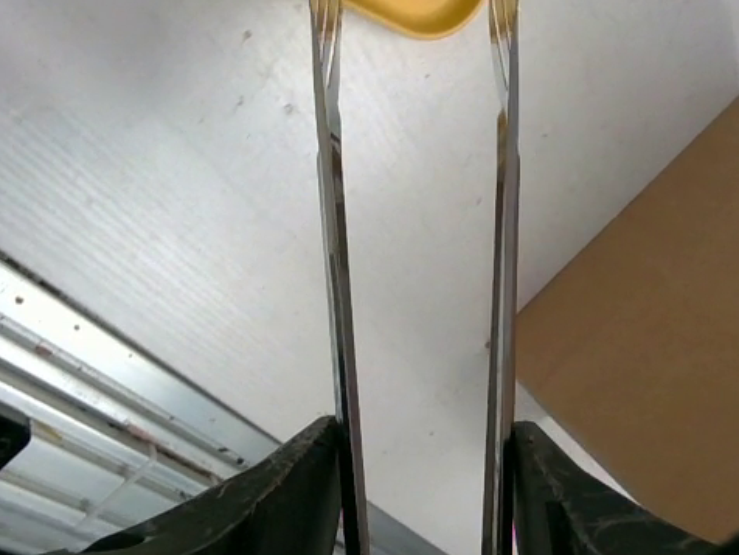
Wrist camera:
Checking alignment with the yellow tray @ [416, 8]: does the arm go left or right?
left
What's the approach-axis offset to the yellow tray from the fingertips (cm)? No need to be exact.
23
